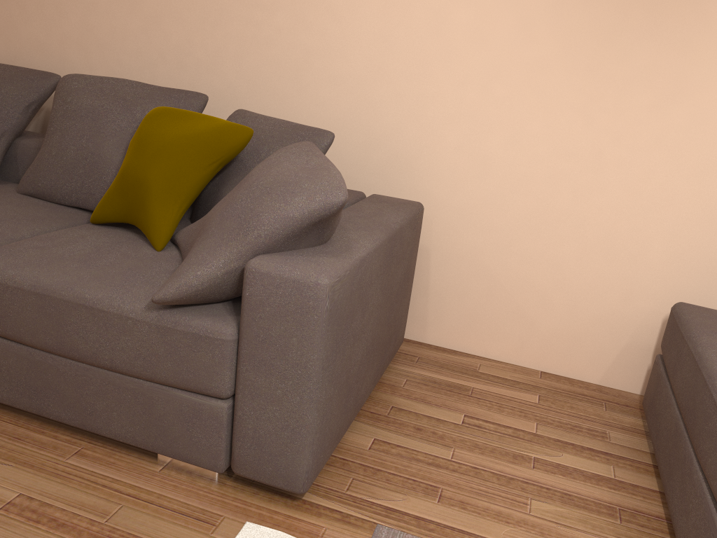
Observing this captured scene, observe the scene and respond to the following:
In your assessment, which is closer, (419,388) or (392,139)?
(419,388)

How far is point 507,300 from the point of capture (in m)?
2.98

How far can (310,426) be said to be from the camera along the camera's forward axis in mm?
1779

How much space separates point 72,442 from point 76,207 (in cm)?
110

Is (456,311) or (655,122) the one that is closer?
(655,122)

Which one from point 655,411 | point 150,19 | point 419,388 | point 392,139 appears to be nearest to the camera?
point 655,411

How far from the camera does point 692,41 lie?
248cm

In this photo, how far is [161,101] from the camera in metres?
2.70

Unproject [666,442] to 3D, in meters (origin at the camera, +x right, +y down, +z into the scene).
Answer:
(1.09, 0.61, 2.19)

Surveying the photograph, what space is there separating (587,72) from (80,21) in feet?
8.46

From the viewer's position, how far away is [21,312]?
1.98m

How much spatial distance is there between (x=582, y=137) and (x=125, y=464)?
2207mm

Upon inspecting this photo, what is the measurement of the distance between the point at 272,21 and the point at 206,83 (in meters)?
0.47

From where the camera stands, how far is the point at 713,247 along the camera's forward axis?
265 centimetres

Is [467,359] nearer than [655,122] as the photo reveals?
No

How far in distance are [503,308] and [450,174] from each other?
0.69m

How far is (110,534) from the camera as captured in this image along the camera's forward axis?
170cm

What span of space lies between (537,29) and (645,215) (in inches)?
36.4

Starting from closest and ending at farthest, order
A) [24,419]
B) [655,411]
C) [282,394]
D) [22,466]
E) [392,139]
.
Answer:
[282,394]
[22,466]
[24,419]
[655,411]
[392,139]

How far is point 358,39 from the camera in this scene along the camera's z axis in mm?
2874

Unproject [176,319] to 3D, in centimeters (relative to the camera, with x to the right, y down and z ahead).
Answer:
(-53, 15, 181)

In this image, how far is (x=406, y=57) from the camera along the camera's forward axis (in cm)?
283

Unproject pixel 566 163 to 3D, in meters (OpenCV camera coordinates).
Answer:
(0.92, -0.47, 2.74)
